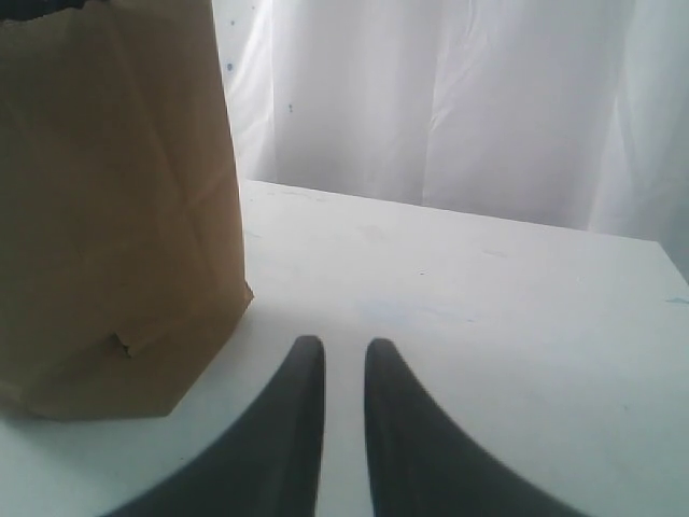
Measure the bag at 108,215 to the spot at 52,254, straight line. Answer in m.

That's roughly 0.037 meters.

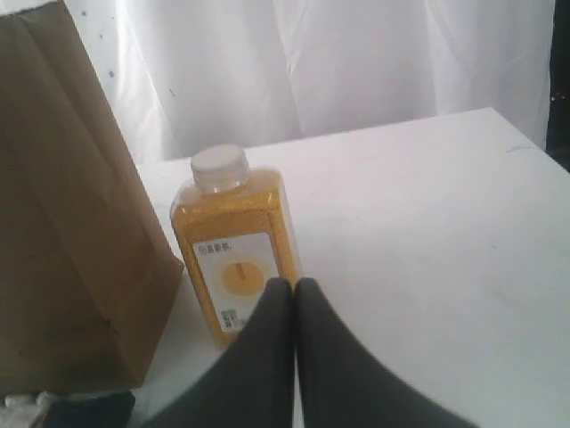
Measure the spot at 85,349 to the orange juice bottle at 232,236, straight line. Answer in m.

That's roughly 0.152 meters.

